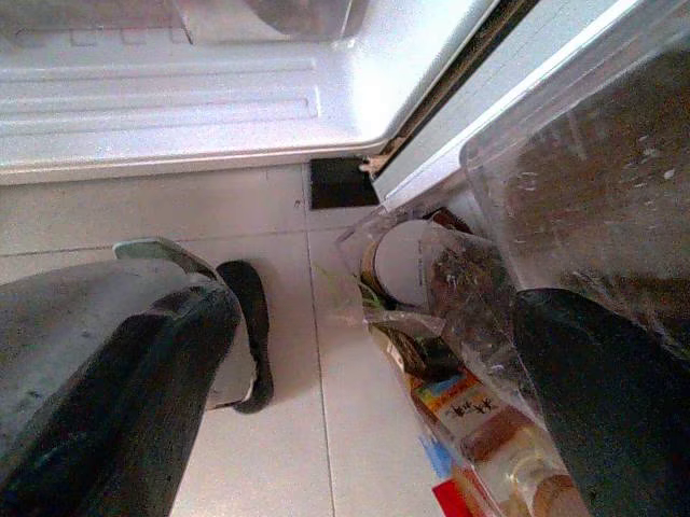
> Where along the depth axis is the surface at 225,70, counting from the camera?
50.4 centimeters.
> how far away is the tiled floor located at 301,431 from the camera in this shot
60.6 centimeters.
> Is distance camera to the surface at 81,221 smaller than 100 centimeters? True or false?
True.
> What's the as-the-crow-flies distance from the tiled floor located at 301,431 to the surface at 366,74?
47.2 centimeters.
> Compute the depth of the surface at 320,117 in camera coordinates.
52.2 centimeters.
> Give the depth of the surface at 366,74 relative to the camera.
49.3 centimeters.
